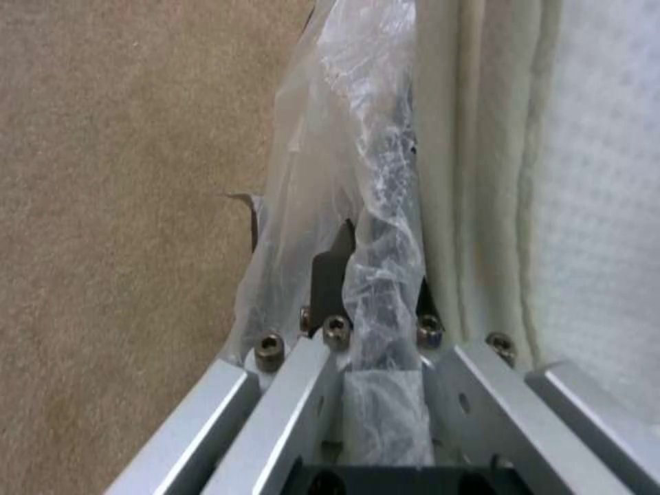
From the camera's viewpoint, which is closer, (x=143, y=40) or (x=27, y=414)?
(x=27, y=414)

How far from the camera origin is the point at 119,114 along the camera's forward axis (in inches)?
14.29

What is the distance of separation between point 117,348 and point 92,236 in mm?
87

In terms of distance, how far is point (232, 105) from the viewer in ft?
1.400

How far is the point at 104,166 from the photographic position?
0.344 m

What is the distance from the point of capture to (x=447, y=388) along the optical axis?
3.72 inches

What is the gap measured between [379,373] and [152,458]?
0.186 feet

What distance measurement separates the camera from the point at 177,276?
35.0 cm

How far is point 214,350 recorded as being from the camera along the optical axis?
0.349 m

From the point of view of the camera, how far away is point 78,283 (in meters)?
0.310

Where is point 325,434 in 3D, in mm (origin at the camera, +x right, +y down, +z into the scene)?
(-1, 39, 94)

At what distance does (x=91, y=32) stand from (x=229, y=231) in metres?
0.225

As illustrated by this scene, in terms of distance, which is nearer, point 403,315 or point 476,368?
point 476,368

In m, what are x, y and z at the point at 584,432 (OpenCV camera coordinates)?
(0.054, 0.029, 0.071)

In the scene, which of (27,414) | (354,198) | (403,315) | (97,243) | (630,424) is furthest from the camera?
(97,243)

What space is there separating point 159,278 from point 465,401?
1.088 ft

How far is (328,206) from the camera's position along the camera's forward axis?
14.7cm

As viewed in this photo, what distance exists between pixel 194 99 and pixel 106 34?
10.5cm

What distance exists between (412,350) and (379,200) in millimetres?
40

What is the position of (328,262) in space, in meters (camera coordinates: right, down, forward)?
(0.000, 0.003, 0.125)

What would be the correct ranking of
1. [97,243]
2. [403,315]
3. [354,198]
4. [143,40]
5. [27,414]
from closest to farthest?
[403,315]
[354,198]
[27,414]
[97,243]
[143,40]

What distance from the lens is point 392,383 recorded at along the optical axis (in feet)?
0.303
